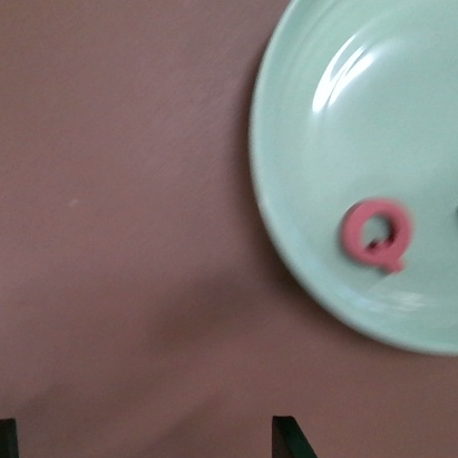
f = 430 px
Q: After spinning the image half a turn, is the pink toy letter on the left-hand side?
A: yes
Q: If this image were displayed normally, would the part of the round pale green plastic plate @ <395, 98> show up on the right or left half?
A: right
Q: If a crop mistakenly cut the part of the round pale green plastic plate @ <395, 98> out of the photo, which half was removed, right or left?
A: right
